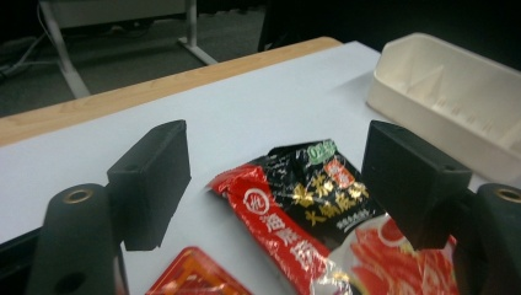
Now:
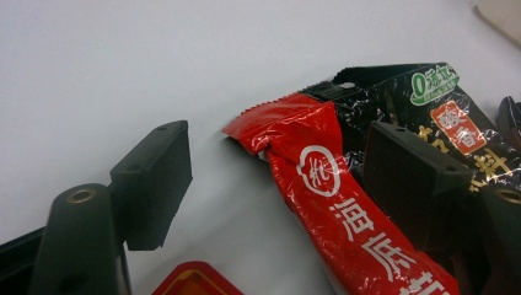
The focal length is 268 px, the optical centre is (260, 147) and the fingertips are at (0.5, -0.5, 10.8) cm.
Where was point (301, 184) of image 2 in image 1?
[245, 208]
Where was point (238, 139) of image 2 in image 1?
[212, 188]
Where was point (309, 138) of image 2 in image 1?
[250, 185]
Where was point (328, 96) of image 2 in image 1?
[262, 163]
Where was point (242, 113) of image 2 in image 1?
[215, 177]
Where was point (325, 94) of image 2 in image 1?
[260, 162]
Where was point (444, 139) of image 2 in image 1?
[331, 180]
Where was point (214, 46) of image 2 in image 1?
[199, 142]
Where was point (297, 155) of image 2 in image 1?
[243, 193]
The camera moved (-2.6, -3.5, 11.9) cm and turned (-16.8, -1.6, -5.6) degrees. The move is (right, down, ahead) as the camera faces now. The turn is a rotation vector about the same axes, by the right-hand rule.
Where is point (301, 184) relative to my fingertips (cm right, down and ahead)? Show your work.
Same point in image 1: (245, 208)
Lens distortion: small
Without the rotation = (245, 208) rotated by (16.8, 1.6, 5.6) degrees = (251, 127)
Disparity in y = 127 − 184 = -57 px
Pixels from centre = 127 − 147 = -20 px
Depth = (focal length × move down − pixels from centre × move ahead) / disparity = (268 × (-3.5) − (-20) × 11.9) / (-57) = (-938 − (-238)) / (-57) = -700 / (-57) = 12.3 cm
Right of the camera = (x − centre x) × depth / focal length = (301 − 260) × 12.3 / 268 = 1.9 cm
Down from the camera = (y − centre y) × depth / focal length = (184 − 147) × 12.3 / 268 = 1.7 cm
From the fingertips = (right, down, depth) − fingertips = (1.9, 1.7, 12.3) − (0.5, -0.5, 10.8) = (1.4, 2.2, 1.5) cm
Would closing now pinch that exact spot? no
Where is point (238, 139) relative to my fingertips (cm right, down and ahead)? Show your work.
Same point in image 1: (212, 188)
Lens distortion: small
Without the rotation = (212, 188) rotated by (16.8, 1.6, 5.6) degrees = (220, 104)
Disparity in y = 104 − 139 = -35 px
Pixels from centre = 104 − 147 = -43 px
Depth = (focal length × move down − pixels from centre × move ahead) / disparity = (268 × (-3.5) − (-43) × 11.9) / (-35) = (-938 − (-511.7)) / (-35) = -426.3 / (-35) = 12.2 cm
Right of the camera = (x − centre x) × depth / focal length = (238 − 260) × 12.2 / 268 = -1.0 cm
Down from the camera = (y − centre y) × depth / focal length = (139 − 147) × 12.2 / 268 = -0.4 cm
From the fingertips = (right, down, depth) − fingertips = (-1.0, -0.4, 12.2) − (0.5, -0.5, 10.8) = (-1.5, 0.1, 1.4) cm
Would closing now pinch that exact spot? maybe
